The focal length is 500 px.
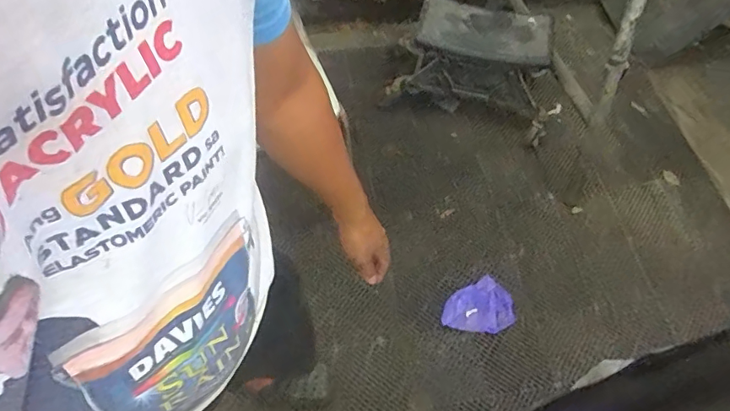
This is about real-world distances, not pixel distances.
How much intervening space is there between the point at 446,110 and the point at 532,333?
32.96 inches

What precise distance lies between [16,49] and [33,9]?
0.057 feet

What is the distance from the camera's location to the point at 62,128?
22.7 centimetres

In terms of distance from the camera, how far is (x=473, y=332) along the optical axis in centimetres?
147.5

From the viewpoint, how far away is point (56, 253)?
0.274 metres

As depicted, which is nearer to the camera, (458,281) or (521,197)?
(458,281)

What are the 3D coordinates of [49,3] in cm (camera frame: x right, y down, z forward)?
(-12.9, -8.3, 20.4)

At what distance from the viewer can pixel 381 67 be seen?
1982 mm

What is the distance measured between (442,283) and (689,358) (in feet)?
2.657

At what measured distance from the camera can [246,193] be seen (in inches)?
14.57

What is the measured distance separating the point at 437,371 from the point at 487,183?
68.3 centimetres

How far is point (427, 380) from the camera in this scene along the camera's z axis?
1429mm

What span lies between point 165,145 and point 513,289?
4.709ft

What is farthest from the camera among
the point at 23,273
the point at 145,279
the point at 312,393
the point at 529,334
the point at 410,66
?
the point at 410,66

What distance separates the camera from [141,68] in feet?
0.817

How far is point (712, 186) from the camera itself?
1.755 meters

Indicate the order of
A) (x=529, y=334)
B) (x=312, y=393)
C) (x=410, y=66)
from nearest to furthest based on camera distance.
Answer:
(x=312, y=393), (x=529, y=334), (x=410, y=66)

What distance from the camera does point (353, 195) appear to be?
0.642 metres

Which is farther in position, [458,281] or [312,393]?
[458,281]

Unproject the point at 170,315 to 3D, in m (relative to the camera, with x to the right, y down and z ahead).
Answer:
(-0.137, 0.077, 0.349)

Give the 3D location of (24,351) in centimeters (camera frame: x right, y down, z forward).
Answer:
(-18.3, 7.9, 26.7)

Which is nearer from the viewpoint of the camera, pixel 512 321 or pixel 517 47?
pixel 512 321

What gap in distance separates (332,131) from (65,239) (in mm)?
338
